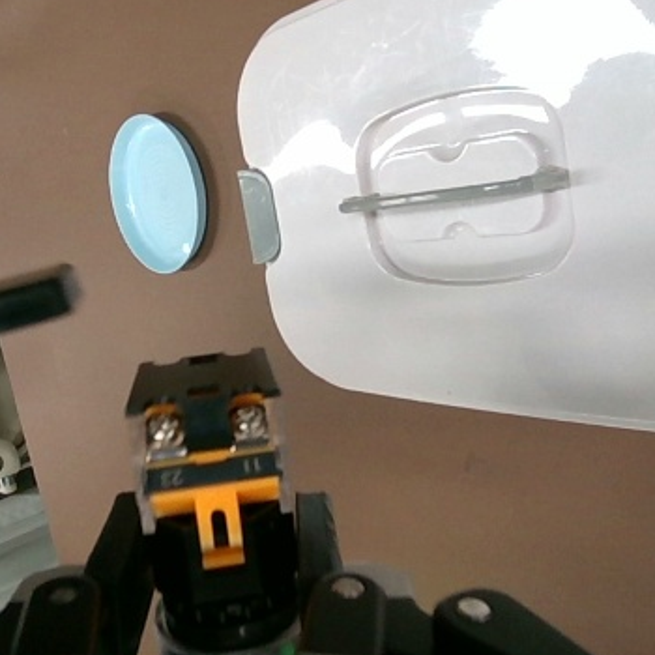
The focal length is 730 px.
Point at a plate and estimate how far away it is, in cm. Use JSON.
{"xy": [156, 178], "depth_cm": 85.7}
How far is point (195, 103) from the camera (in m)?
0.779
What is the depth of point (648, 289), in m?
0.315
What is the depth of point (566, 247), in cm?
34.2
